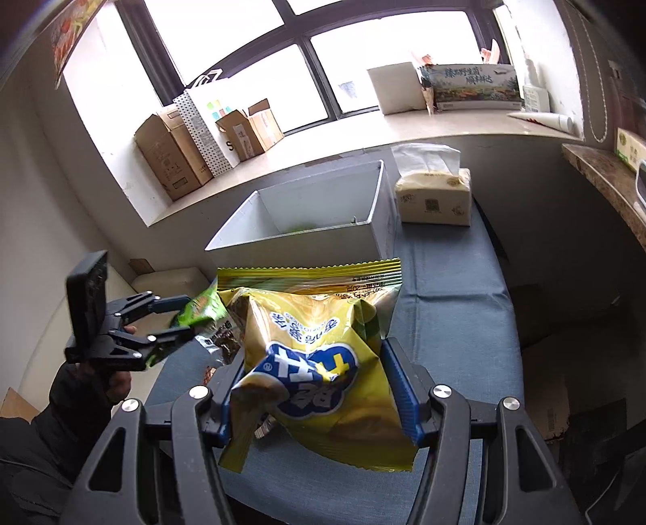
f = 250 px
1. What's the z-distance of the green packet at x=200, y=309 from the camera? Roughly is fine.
around 25 centimetres
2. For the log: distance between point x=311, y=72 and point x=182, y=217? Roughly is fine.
around 77 centimetres
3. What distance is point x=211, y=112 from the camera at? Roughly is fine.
around 75 centimetres
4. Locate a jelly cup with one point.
not visible
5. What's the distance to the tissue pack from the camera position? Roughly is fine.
around 36 centimetres
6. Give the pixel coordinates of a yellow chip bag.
x=319, y=355
